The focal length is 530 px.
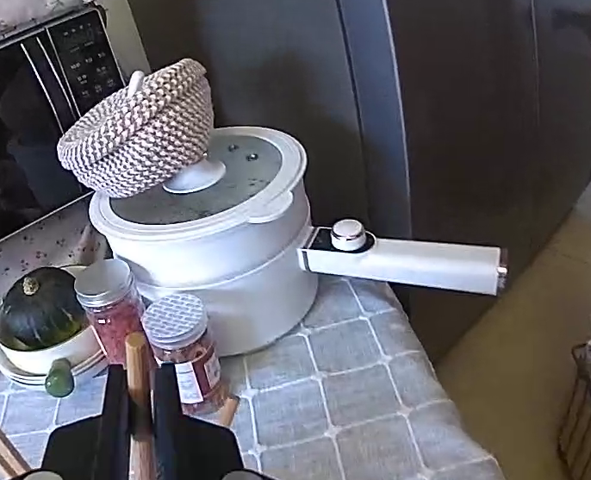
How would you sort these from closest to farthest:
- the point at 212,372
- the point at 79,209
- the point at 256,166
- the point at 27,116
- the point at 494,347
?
the point at 212,372 < the point at 256,166 < the point at 27,116 < the point at 79,209 < the point at 494,347

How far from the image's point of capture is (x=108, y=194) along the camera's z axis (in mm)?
527

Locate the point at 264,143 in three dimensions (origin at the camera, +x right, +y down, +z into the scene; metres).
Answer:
(-0.034, -0.110, 0.601)

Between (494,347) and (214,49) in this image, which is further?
(494,347)

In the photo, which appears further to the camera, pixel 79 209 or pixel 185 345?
pixel 79 209

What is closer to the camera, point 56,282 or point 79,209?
point 56,282

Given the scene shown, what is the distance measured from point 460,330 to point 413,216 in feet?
1.167

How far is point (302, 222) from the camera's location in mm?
559

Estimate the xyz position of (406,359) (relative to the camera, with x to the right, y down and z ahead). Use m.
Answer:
(0.121, 0.122, 0.543)

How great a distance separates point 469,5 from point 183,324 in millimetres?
549

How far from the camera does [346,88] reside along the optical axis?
0.648m

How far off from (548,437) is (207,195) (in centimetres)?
67.6

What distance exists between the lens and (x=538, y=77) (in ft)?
2.809

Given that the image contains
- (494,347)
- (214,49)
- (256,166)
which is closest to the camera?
(256,166)

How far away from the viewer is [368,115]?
0.646 metres

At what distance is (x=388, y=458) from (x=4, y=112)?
0.600m

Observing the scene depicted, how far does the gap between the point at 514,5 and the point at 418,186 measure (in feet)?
1.200

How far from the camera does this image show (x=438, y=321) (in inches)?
33.59

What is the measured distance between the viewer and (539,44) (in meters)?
0.829

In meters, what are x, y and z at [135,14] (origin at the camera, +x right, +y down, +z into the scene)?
(-0.292, -0.448, 0.943)

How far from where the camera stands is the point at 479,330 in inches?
38.78

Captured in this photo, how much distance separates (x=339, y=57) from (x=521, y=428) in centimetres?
63.7

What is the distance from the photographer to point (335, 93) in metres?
0.670
